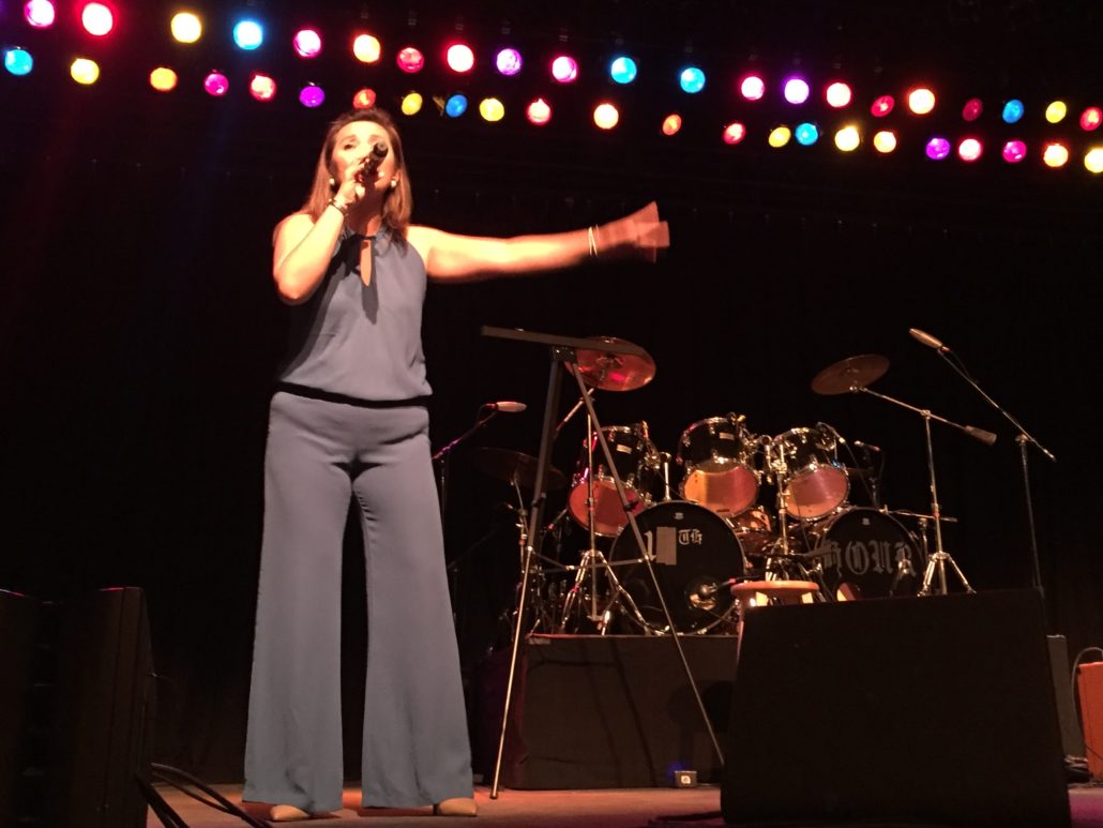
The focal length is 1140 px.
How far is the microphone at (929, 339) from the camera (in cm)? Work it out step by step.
Edges: (908, 330), (950, 351)
Physical span parallel to the image plane ≈ 22.2 cm
Span in pixels = √((950 - 908)² + (351 - 330)²) = 47 px
Depth = focal length · physical span / span in pixels = 1140 · 22.2 / 47 = 538.5 cm
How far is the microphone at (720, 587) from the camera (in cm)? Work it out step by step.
Edges: (697, 590), (737, 581)
Physical span parallel to the image plane ≈ 19.4 cm
Span in pixels = √((737 - 697)² + (590 - 581)²) = 41 px
Depth = focal length · physical span / span in pixels = 1140 · 19.4 / 41 = 539.4 cm
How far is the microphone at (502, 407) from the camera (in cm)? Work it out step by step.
Edges: (482, 406), (527, 406)
Physical span parallel to the image plane ≈ 20.3 cm
Span in pixels = 527 - 482 = 45 px
Depth = focal length · physical span / span in pixels = 1140 · 20.3 / 45 = 514.3 cm
